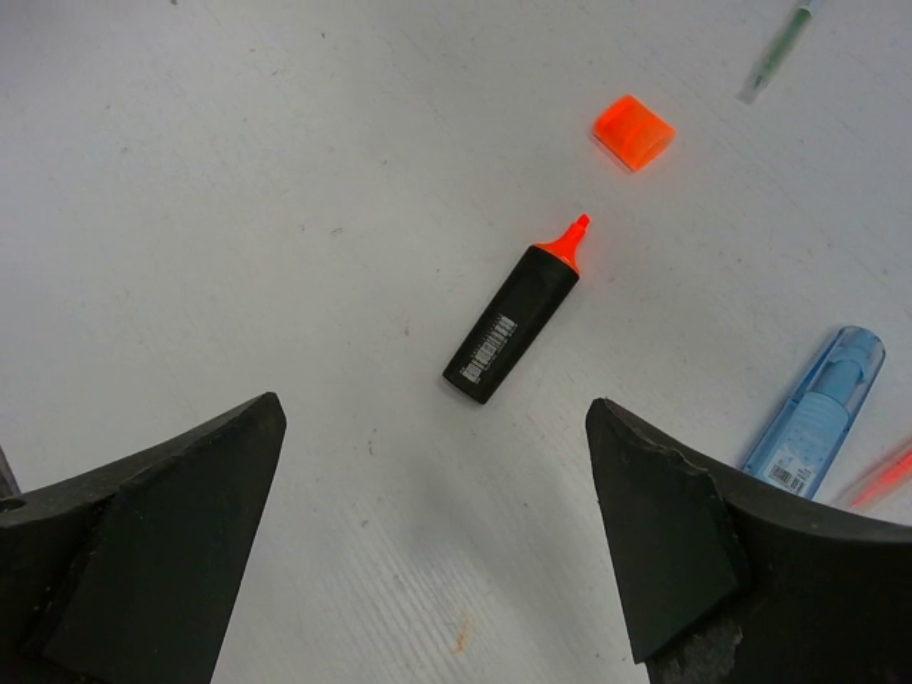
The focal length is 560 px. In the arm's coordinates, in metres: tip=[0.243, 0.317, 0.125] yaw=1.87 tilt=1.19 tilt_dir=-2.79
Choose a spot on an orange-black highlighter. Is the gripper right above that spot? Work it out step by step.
Orange-black highlighter: pixel (543, 278)
Where the gripper would land: (472, 458)
Error right in the image ≈ 0.034 m
Error up in the image ≈ 0.076 m
Image right, in the arm's axes = (cos(yaw), sin(yaw)) = (cos(1.87), sin(1.87)) = (-0.295, 0.956)
Image up, in the arm's axes = (-sin(yaw), cos(yaw)) = (-0.956, -0.295)
Move = error right × image right + error up × image up = 0.034 × (-0.295, 0.956) + 0.076 × (-0.956, -0.295) = (-0.083, 0.010) m
Target = tip + move = (0.243, 0.317) + (-0.083, 0.010) = (0.160, 0.327) m
Length of the move = √((-0.083)² + 0.010²) = 0.084 m
Lined up (within 0.02 m)? 0.084 ≥ 0.02, so no
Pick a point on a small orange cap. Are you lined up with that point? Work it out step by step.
Small orange cap: pixel (629, 128)
Where the gripper would land: (472, 458)
Error right in the image ≈ 0.078 m
Error up in the image ≈ 0.154 m
Image right, in the arm's axes = (cos(yaw), sin(yaw)) = (cos(1.87), sin(1.87)) = (-0.295, 0.956)
Image up, in the arm's axes = (-sin(yaw), cos(yaw)) = (-0.956, -0.295)
Move = error right × image right + error up × image up = 0.078 × (-0.295, 0.956) + 0.154 × (-0.956, -0.295) = (-0.170, 0.029) m
Target = tip + move = (0.243, 0.317) + (-0.170, 0.029) = (0.073, 0.346) m
Length of the move = √((-0.170)² + 0.029²) = 0.172 m
Lined up (within 0.02 m)? 0.172 ≥ 0.02, so no
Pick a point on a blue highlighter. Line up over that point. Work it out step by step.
Blue highlighter: pixel (793, 456)
Where the gripper would land: (472, 458)
Error right in the image ≈ 0.130 m
Error up in the image ≈ -0.002 m
Image right, in the arm's axes = (cos(yaw), sin(yaw)) = (cos(1.87), sin(1.87)) = (-0.295, 0.956)
Image up, in the arm's axes = (-sin(yaw), cos(yaw)) = (-0.956, -0.295)
Move = error right × image right + error up × image up = 0.130 × (-0.295, 0.956) + (-0.002) × (-0.956, -0.295) = (-0.036, 0.125) m
Target = tip + move = (0.243, 0.317) + (-0.036, 0.125) = (0.207, 0.442) m
Length of the move = √((-0.036)² + 0.125²) = 0.130 m
Lined up to begin with (within 0.02 m)? 0.130 ≥ 0.02, so no
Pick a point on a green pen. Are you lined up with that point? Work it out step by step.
Green pen: pixel (787, 39)
Where the gripper would land: (472, 458)
Error right in the image ≈ 0.162 m
Error up in the image ≈ 0.206 m
Image right, in the arm's axes = (cos(yaw), sin(yaw)) = (cos(1.87), sin(1.87)) = (-0.295, 0.956)
Image up, in the arm's axes = (-sin(yaw), cos(yaw)) = (-0.956, -0.295)
Move = error right × image right + error up × image up = 0.162 × (-0.295, 0.956) + 0.206 × (-0.956, -0.295) = (-0.245, 0.094) m
Target = tip + move = (0.243, 0.317) + (-0.245, 0.094) = (-0.002, 0.411) m
Length of the move = √((-0.245)² + 0.094²) = 0.262 m
Lined up (within 0.02 m)? 0.262 ≥ 0.02, so no
